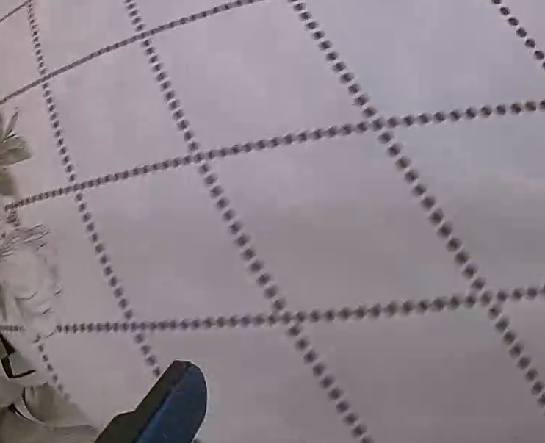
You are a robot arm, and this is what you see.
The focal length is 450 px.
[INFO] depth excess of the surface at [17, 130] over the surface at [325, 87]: 43 millimeters
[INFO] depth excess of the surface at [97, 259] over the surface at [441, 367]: 36 millimeters
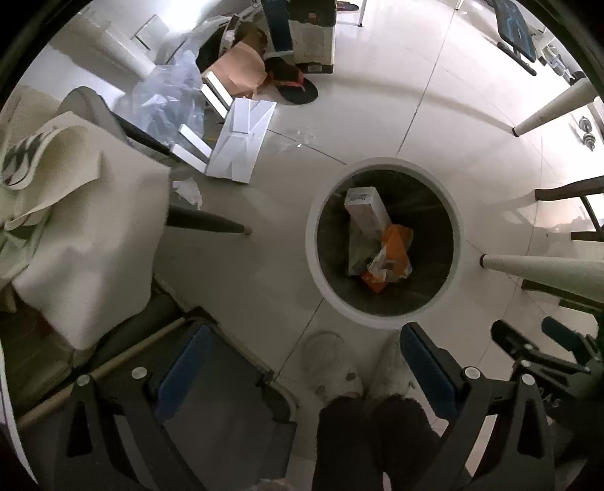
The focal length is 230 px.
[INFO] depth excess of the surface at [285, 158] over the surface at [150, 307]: 122 millimeters
